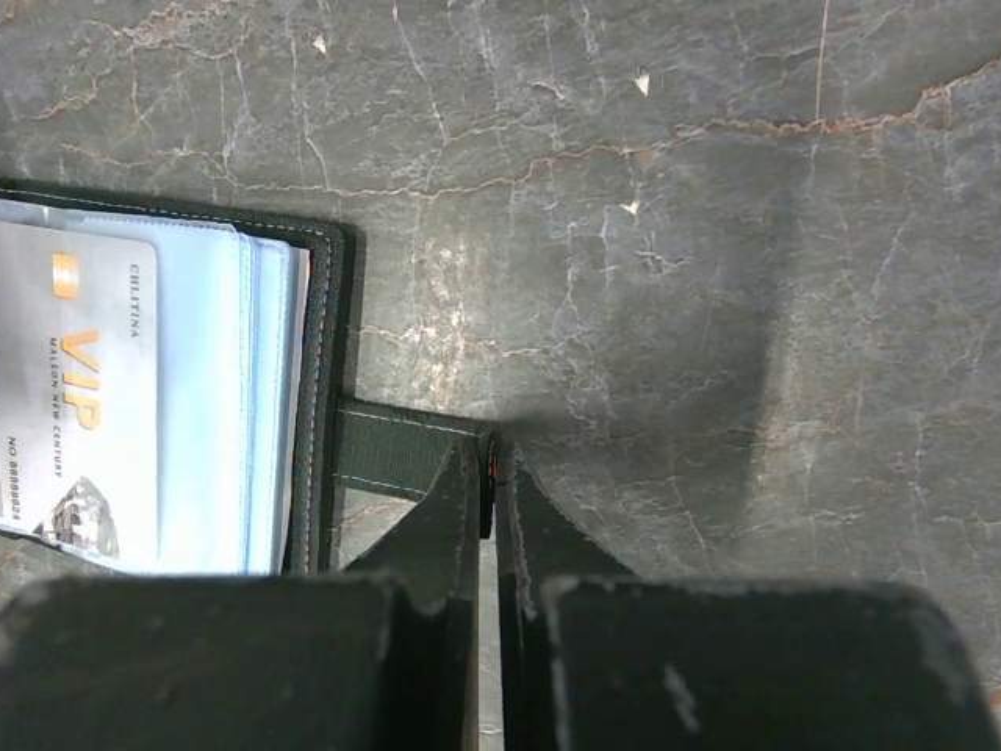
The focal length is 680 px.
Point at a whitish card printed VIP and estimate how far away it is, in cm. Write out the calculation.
Pixel: (71, 280)
Edges: (70, 232), (76, 546)
Size in the image = √((76 - 70)² + (546 - 232)²) = 314 px
True size ≈ 8.4 cm
Depth = focal length × true size / size in the image = 680 × 8.4 / 314 = 18.2 cm
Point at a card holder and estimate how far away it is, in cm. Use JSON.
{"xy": [80, 204], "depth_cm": 16.8}
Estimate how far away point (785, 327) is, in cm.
13.4
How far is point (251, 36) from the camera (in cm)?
15.4
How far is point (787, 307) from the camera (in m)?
0.13
